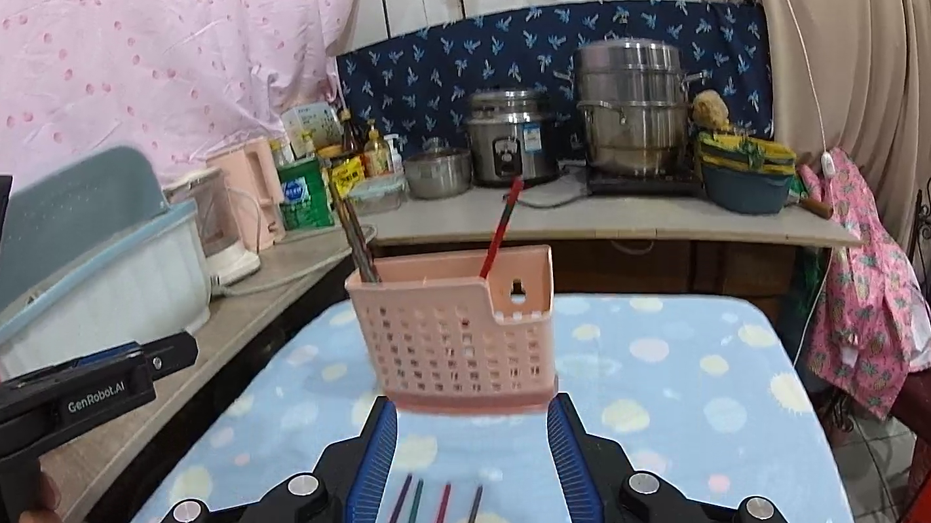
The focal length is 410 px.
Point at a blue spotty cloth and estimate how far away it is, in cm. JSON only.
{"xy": [699, 391], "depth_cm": 36.1}
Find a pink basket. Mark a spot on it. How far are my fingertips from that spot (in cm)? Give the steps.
Where the fingertips would meet: at (475, 419), depth ≈ 12.9 cm
Pink basket: at (460, 336), depth ≈ 35.5 cm
Ahead = object depth - fingertip depth = 35.5 - 12.9 = 22.6 cm
Right of the fingertips ≈ -1.1 cm
Down from the fingertips ≈ -1.1 cm
Straight-line distance = sqrt(ahead^2 + right^2 + down^2) = sqrt(22.6^2 + (-1.1)^2 + (-1.1)^2) = 22.7 cm
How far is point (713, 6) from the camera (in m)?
0.79
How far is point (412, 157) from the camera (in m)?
1.03
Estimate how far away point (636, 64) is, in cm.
70.7
